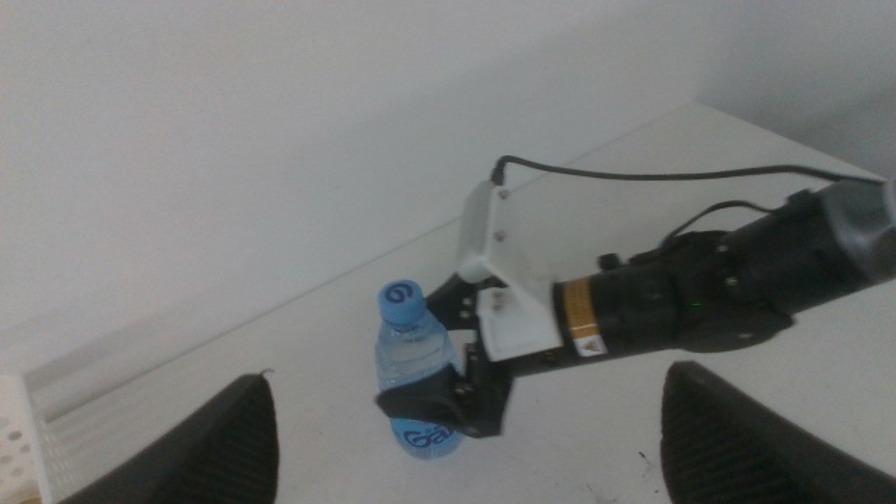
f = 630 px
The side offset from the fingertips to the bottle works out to 26 millimetres left.
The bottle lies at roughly 421 millimetres from the camera.
